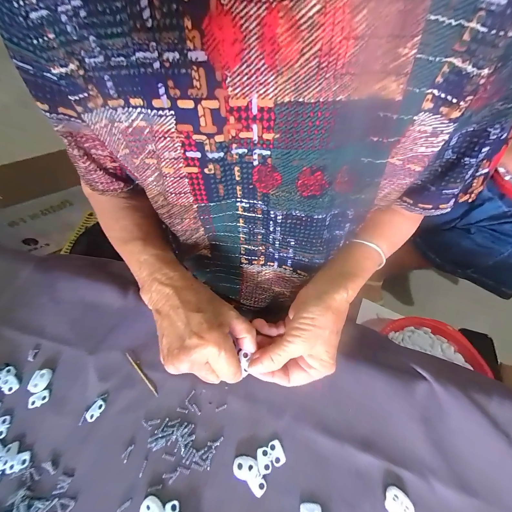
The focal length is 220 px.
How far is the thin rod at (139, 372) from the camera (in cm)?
24.0
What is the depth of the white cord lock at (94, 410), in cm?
22.1
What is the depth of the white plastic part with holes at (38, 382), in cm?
23.4
